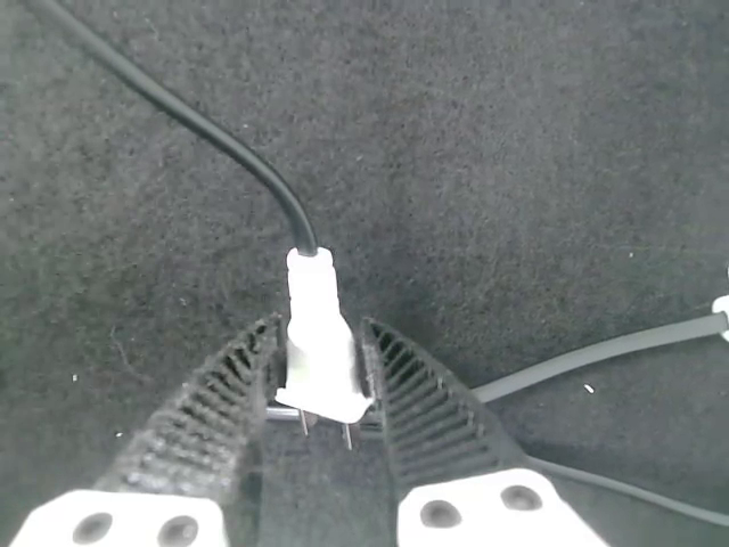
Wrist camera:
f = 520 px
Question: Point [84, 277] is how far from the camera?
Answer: 14.8 cm

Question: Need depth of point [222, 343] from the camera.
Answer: 14.5 cm

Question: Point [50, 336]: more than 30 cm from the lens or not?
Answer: no

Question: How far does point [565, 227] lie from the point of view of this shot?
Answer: 13.8 cm

